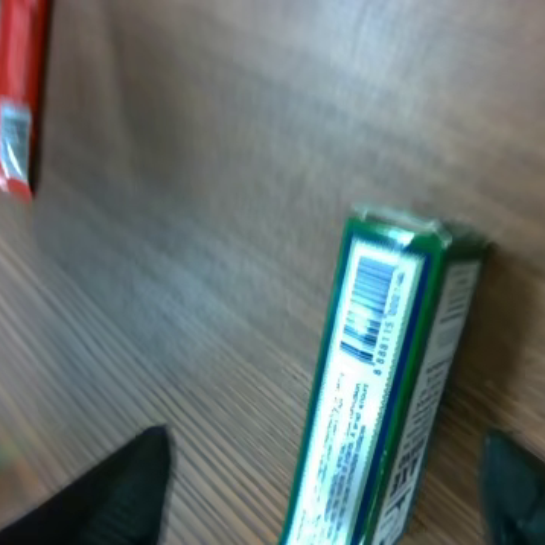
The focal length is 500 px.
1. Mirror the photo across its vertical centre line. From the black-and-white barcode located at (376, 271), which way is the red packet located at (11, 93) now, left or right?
right
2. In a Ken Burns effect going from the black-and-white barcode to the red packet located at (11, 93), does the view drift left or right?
left
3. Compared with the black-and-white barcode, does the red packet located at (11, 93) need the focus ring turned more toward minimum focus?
no
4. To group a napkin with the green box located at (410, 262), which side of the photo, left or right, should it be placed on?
right
